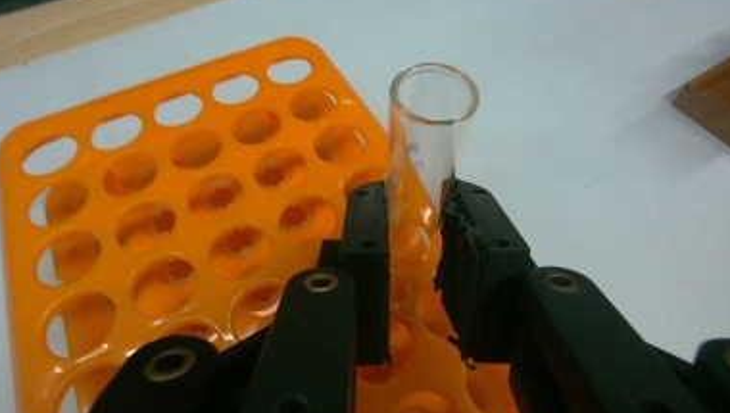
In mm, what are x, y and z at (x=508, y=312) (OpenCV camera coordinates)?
(27, 20, 77)

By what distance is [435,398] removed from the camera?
0.10 meters

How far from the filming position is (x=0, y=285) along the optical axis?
0.17m

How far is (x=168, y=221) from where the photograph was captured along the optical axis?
0.446 feet

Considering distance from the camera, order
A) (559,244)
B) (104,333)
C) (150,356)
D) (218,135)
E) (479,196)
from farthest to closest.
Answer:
(559,244)
(218,135)
(104,333)
(479,196)
(150,356)

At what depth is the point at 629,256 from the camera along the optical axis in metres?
0.17

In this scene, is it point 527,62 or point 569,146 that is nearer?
point 569,146

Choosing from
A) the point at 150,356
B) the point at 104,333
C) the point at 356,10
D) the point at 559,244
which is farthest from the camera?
the point at 356,10

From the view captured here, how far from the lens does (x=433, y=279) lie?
0.330 feet

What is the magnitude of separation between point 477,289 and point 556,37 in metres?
0.23

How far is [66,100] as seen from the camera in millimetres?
223

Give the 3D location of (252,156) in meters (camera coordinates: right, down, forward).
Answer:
(-0.038, -0.017, 0.144)

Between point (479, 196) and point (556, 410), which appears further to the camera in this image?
point (479, 196)

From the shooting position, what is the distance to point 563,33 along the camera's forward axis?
25.2cm

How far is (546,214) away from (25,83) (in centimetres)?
28.1

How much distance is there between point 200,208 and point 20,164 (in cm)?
6.7

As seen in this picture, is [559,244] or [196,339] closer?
[196,339]

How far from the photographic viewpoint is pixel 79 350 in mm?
110

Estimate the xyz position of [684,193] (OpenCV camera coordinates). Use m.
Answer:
(0.150, -0.006, 0.190)

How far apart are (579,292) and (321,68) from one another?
133mm

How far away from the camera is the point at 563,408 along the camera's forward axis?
63 mm

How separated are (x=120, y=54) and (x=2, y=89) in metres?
0.06

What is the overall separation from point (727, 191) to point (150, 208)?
0.25 metres
